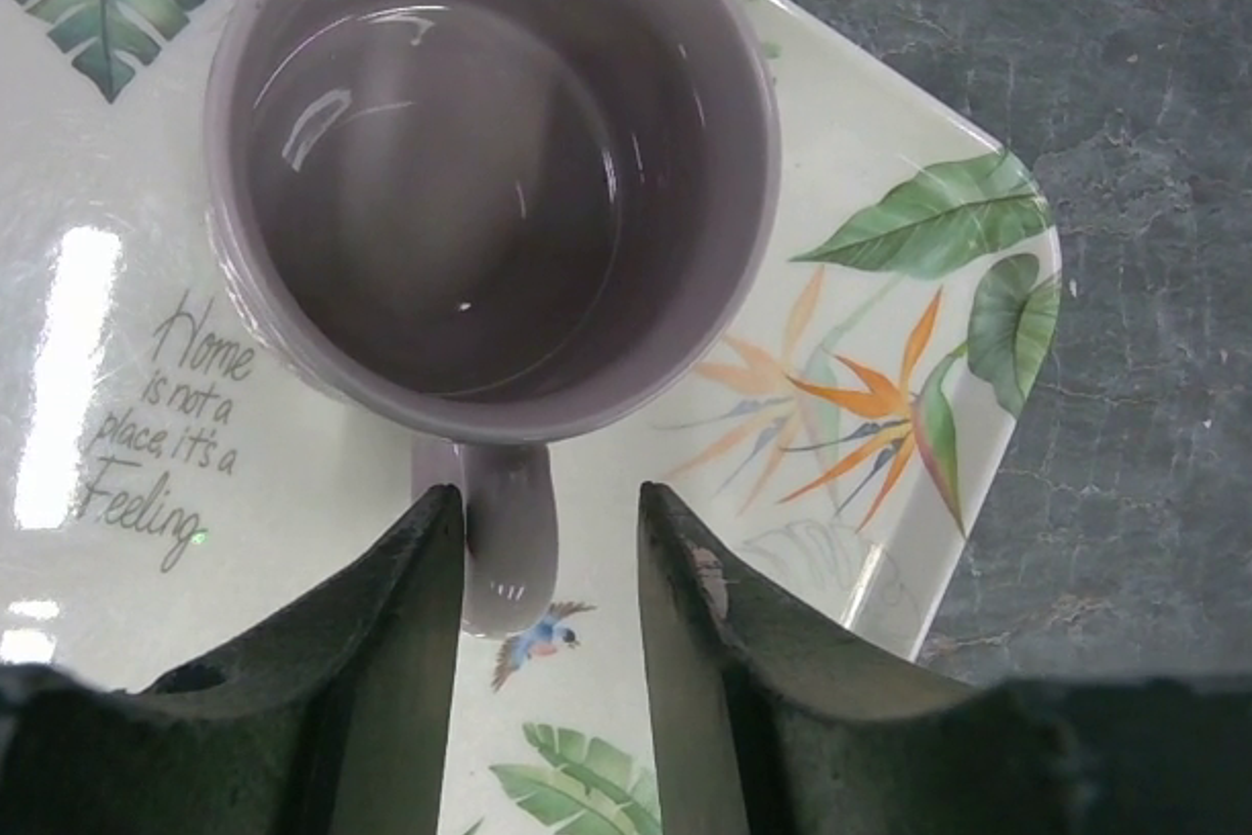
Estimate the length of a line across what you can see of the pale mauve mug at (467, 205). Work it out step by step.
Real size ~ 8.6 cm
Opposite edges: (219, 47), (701, 354)
Apparent size = sqrt((701 - 219)**2 + (354 - 47)**2) = 571 px
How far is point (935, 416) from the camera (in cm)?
26.8
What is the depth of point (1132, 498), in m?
0.301
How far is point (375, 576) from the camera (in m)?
0.103
